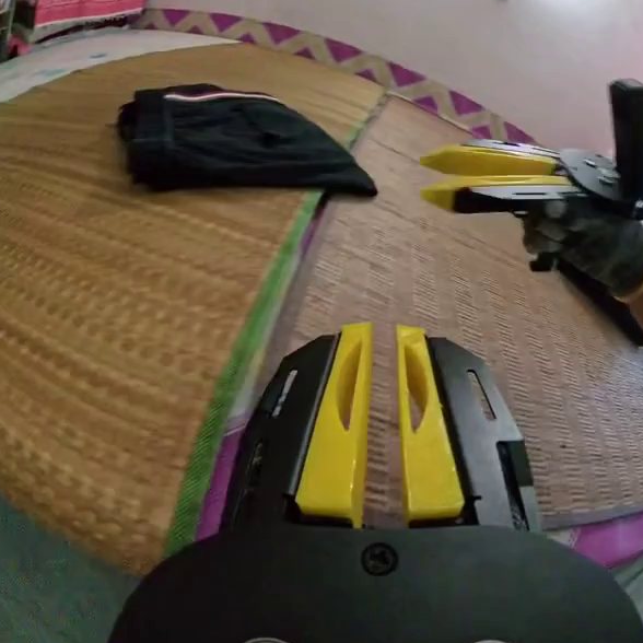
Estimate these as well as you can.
1. For the log: distance between the surface at (243, 81) and the surface at (363, 233)?
(A) 38.2 centimeters (B) 18.6 centimeters (C) 9.1 centimeters (D) 78.2 centimeters
D
2. Find the distance between the surface at (196, 202) and the surface at (224, 190).
(A) 0.8 centimeters (B) 1.4 centimeters (C) 4.9 centimeters (D) 2.6 centimeters
C
3. Where along the depth axis is the surface at (447, 230), counting from the camera?
(A) 24.8 centimeters (B) 36.7 centimeters (C) 54.1 centimeters (D) 80.0 centimeters
C
4. distance camera the surface at (497, 339)
(A) 18.5 centimeters (B) 37.4 centimeters (C) 75.5 centimeters
B
5. How far from the camera would you say the surface at (243, 81) is?
(A) 79.9 centimeters (B) 759.5 centimeters (C) 358.5 centimeters (D) 169.2 centimeters
A
